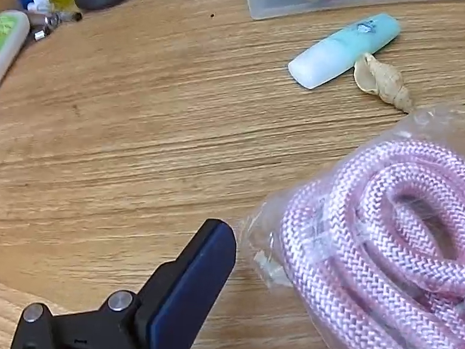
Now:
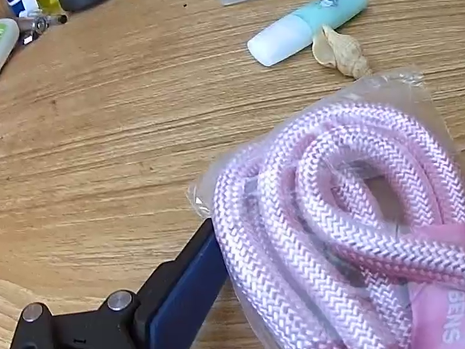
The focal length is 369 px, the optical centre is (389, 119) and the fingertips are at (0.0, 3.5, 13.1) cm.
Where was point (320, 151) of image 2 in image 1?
[383, 185]
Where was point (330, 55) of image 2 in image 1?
[372, 83]
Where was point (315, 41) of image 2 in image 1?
[356, 68]
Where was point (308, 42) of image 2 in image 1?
[348, 68]
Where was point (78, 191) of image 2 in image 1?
[113, 205]
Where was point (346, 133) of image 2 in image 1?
[402, 170]
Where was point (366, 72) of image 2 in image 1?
[408, 102]
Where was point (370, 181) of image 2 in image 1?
[421, 212]
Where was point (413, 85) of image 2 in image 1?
[457, 121]
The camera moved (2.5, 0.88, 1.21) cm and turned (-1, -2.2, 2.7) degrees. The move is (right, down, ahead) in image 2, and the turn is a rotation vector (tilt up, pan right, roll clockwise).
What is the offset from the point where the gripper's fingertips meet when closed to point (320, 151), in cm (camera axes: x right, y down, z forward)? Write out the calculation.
Same point in image 1: (383, 185)
Lens distortion: small
Without the rotation = (383, 185) rotated by (1, 2.2, -2.7) degrees = (400, 178)
Parallax in x = 400 - 320 = 80 px
Pixels from centre = 400 - 389 = 11 px
Depth = (focal length * move right - pixels from centre * move ahead) / parallax = (369 * 2.5 - 11 * 1.21) / 80 = (922.5 - 13.31) / 80 = 909.19 / 80 = 11.4 cm
Right of the camera = (x - centre x) * depth / focal length = (320 - 389) * 11.4 / 369 = -2.1 cm
Down from the camera = (y - centre y) * depth / focal length = (151 - 119) * 11.4 / 369 = 1.0 cm
From the fingertips = (right, down, depth) - fingertips = (-2.1, 1.0, 11.4) - (0.0, 3.5, 13.1) = (-2.1, -2.5, -1.7) cm
If I closed now, would that point be between the fingertips? no
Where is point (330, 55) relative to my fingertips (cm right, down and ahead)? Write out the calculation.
Same point in image 1: (372, 83)
Lens distortion: small
Without the rotation = (372, 83) rotated by (1, 2.2, -2.7) degrees = (384, 77)
Parallax in x = 384 - 330 = 54 px
Pixels from centre = 384 - 389 = -5 px
Depth = (focal length * move right - pixels from centre * move ahead) / parallax = (369 * 2.5 - (-5) * 1.21) / 54 = (922.5 - (-6.05)) / 54 = 928.55 / 54 = 17.2 cm
Right of the camera = (x - centre x) * depth / focal length = (330 - 389) * 17.2 / 369 = -2.8 cm
Down from the camera = (y - centre y) * depth / focal length = (55 - 119) * 17.2 / 369 = -3.0 cm
From the fingertips = (right, down, depth) - fingertips = (-2.8, -3.0, 17.2) - (0.0, 3.5, 13.1) = (-2.8, -6.5, 4.1) cm
If I closed now, would that point be between the fingertips? no
